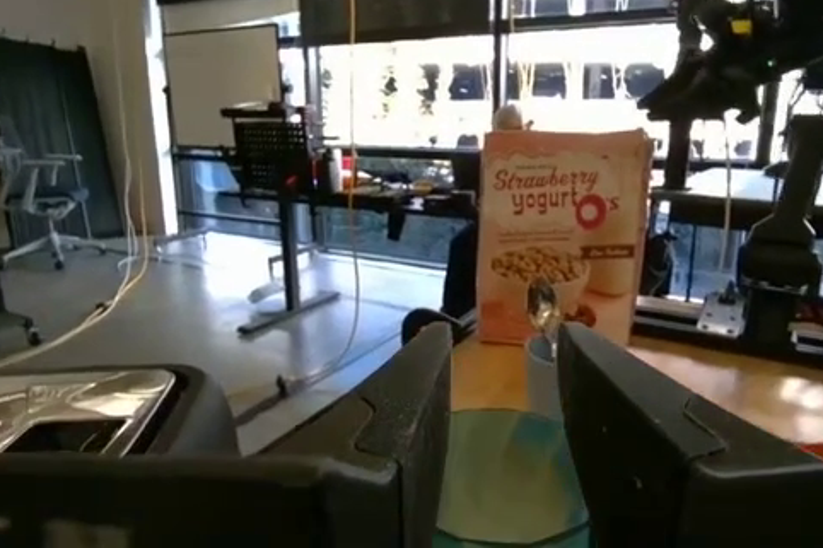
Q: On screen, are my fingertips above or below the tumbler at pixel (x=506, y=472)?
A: In the shot, the fingertips are above the tumbler at pixel (x=506, y=472).
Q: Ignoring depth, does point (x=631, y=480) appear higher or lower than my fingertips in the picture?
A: In the picture, point (x=631, y=480) appears lower than the fingertips.
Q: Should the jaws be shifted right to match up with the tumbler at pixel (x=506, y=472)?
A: Yes.
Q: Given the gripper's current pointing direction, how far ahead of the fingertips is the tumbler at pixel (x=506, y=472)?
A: 0.11 m more.
